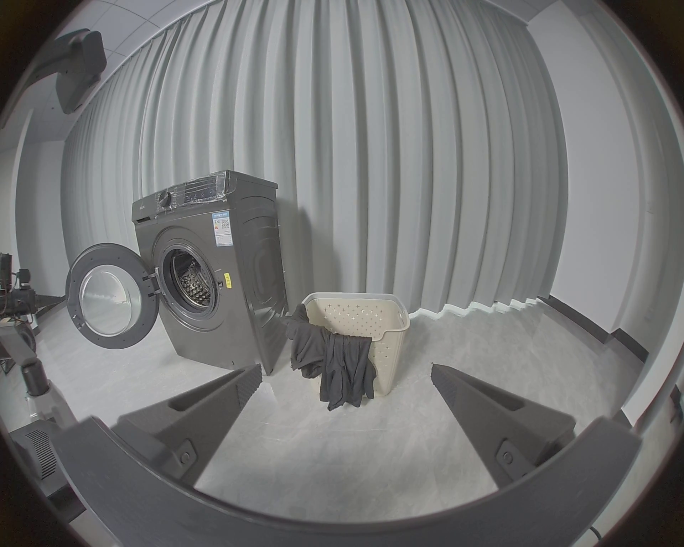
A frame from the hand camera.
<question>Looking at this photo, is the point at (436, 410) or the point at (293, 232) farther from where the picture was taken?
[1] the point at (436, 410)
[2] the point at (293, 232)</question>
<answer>[2] the point at (293, 232)</answer>
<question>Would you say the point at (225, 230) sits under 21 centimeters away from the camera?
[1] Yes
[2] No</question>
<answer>[2] No</answer>
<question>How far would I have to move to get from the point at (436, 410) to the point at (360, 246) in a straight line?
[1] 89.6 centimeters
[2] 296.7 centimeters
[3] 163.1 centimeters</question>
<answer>[1] 89.6 centimeters</answer>
